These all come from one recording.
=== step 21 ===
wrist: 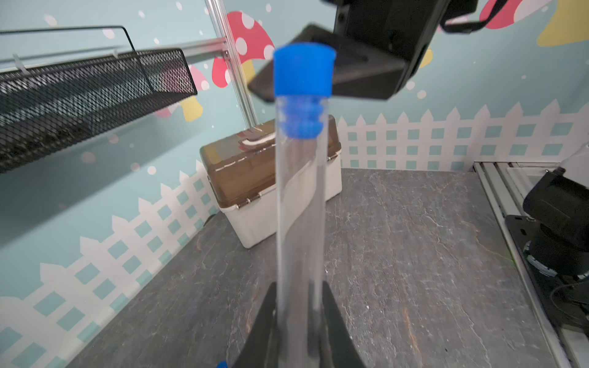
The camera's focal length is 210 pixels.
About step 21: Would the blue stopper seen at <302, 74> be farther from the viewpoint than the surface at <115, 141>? No.
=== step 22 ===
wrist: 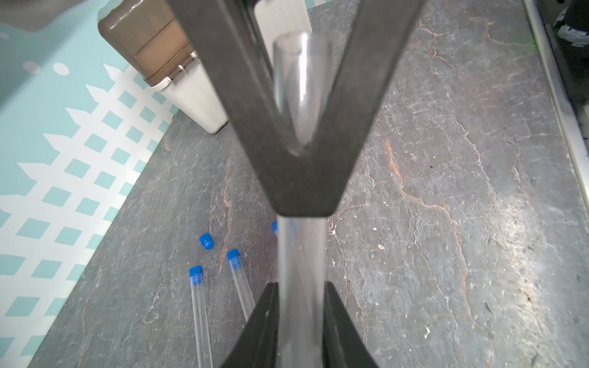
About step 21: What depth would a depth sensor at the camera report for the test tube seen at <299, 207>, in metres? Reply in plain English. Its depth is about 0.065 metres.
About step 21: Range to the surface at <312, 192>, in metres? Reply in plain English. Around 0.065 metres.
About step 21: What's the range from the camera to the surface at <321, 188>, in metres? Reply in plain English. Close to 0.066 metres.
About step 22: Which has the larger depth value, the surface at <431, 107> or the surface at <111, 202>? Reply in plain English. The surface at <111, 202>, I'd say.
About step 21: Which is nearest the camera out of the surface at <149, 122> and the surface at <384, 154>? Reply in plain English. That's the surface at <149, 122>.
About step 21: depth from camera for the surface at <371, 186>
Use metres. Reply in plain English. It's roughly 0.603 metres from the lens.
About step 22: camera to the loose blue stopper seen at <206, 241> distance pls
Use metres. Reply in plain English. Roughly 0.308 metres.
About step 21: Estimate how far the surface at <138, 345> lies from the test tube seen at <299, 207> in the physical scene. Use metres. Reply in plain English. approx 0.504 metres
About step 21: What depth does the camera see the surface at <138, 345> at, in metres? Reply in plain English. Depth: 0.372 metres.
